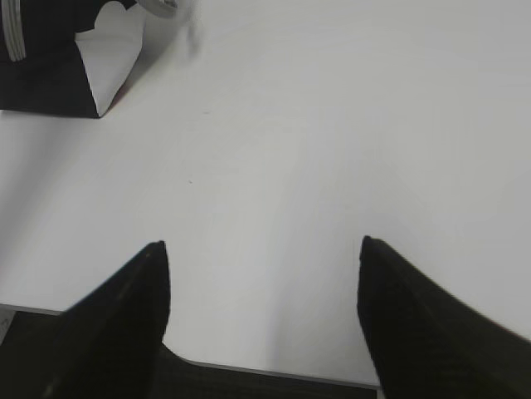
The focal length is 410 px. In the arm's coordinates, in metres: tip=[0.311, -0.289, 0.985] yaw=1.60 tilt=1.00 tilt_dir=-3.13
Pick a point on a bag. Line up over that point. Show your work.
Bag: at (69, 51)
Going straight down, the gripper lands at: (252, 377)
Error right in the picture ≈ -0.188 m
Error up in the picture ≈ 0.302 m
Picture right, in the arm's axes = (cos(yaw), sin(yaw)) = (cos(1.60), sin(1.60)) = (-0.029, 1.000)
Picture up, in the arm's axes = (-sin(yaw), cos(yaw)) = (-1.000, -0.029)
Move = error right × picture right + error up × picture up = -0.188 × (-0.029, 1.000) + 0.302 × (-1.000, -0.029) = (-0.297, -0.197) m
Goal = tip + move = (0.311, -0.289) + (-0.297, -0.197) = (0.014, -0.486) m
Distance to move = √((-0.297)² + (-0.197)²) = 0.356 m
Lined up before moving (within 0.02 m)? 0.356 ≥ 0.02, so no
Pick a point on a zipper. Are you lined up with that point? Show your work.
Zipper: at (12, 14)
Going straight down, the gripper lands at: (252, 377)
Error right in the picture ≈ -0.207 m
Error up in the picture ≈ 0.272 m
Picture right, in the arm's axes = (cos(yaw), sin(yaw)) = (cos(1.60), sin(1.60)) = (-0.029, 1.000)
Picture up, in the arm's axes = (-sin(yaw), cos(yaw)) = (-1.000, -0.029)
Move = error right × picture right + error up × picture up = -0.207 × (-0.029, 1.000) + 0.272 × (-1.000, -0.029) = (-0.266, -0.215) m
Goal = tip + move = (0.311, -0.289) + (-0.266, -0.215) = (0.045, -0.504) m
Distance to move = √((-0.266)² + (-0.215)²) = 0.342 m
Lined up (within 0.02 m)? 0.342 ≥ 0.02, so no
